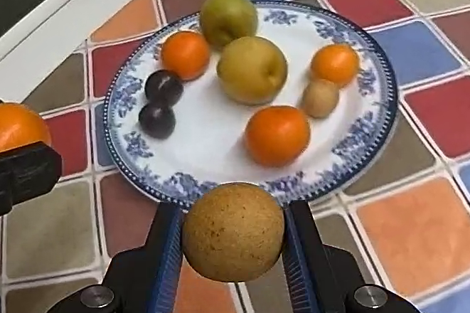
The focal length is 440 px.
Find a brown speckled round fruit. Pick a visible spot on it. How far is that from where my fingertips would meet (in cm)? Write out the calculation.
Where the fingertips would meet: pixel (235, 217), depth: about 12.9 cm
Brown speckled round fruit: pixel (235, 233), depth: about 10.0 cm
Ahead = object depth - fingertip depth = 10.0 - 12.9 = -2.9 cm
Right of the fingertips: about 0.0 cm
Down from the fingertips: about -0.4 cm
Straight-line distance = sqrt(ahead^2 + right^2 + down^2) = sqrt((-2.9)^2 + 0.0^2 + (-0.4)^2) = 2.9 cm
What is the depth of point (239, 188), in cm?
10.9
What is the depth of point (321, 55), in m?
0.31
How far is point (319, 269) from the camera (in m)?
0.09
